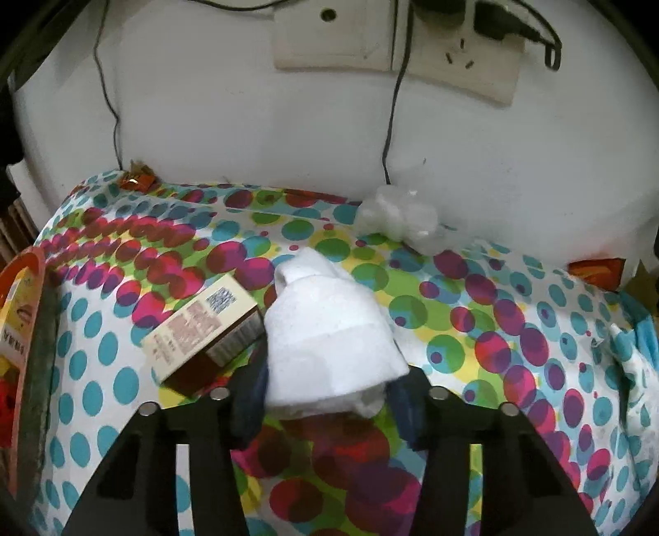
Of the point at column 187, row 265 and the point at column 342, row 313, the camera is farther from the point at column 187, row 265.
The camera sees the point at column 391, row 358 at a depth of 9.1 cm.
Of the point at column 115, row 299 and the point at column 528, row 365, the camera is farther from the point at column 115, row 299.
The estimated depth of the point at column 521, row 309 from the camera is 14.5 cm.
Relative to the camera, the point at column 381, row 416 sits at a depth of 10.8 cm.
